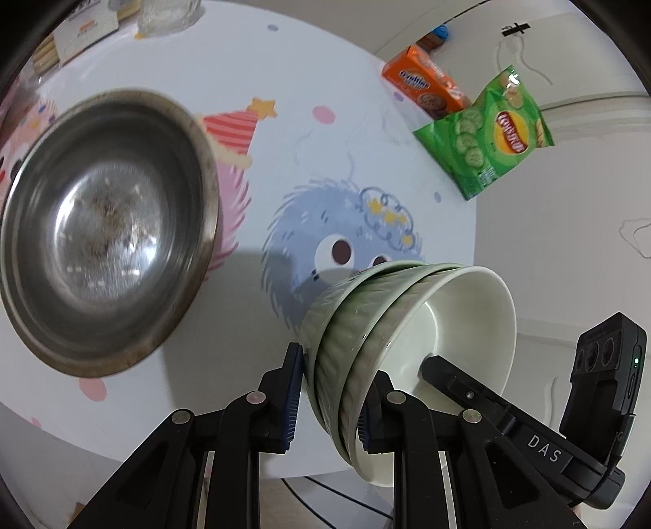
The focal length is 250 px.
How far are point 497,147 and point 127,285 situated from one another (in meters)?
0.41

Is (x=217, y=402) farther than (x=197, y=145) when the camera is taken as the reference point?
Yes

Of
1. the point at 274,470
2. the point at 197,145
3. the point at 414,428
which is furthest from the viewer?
the point at 274,470

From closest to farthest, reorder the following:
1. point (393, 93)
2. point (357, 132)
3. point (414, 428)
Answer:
point (414, 428)
point (357, 132)
point (393, 93)

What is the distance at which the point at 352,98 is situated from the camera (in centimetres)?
22.4

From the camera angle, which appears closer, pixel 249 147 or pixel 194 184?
pixel 194 184

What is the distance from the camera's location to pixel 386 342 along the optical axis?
76 mm

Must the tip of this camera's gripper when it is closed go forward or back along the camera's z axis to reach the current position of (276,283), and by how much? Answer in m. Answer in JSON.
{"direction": "forward", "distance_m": 0.067}

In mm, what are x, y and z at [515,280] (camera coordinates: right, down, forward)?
(769, -24, 812)

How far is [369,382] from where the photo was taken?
0.246 ft

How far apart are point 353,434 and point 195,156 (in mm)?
159

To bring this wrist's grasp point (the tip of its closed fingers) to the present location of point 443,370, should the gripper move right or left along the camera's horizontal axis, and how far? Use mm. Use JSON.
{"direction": "right", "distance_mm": 74}

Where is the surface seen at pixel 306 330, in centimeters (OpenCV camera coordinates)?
(-1.0, 2.2, 12.4)

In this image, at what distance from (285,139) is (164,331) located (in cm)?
18.2

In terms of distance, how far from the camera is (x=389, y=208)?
0.811 feet

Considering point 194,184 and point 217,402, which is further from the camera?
point 217,402

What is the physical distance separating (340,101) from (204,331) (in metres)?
0.26

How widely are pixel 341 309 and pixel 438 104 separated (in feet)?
1.09

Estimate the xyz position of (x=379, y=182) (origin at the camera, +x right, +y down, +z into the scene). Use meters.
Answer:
(0.054, -0.107, 0.241)

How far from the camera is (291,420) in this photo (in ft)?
0.25

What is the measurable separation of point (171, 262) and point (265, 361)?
0.11 meters

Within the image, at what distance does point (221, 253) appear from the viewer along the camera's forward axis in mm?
178

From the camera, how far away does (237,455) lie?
52mm

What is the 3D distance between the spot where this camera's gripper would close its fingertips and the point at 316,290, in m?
0.09

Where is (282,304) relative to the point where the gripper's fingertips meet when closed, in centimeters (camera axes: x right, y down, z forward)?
(-3.6, -2.0, 7.1)

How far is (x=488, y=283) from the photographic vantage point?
102 mm

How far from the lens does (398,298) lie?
88 mm
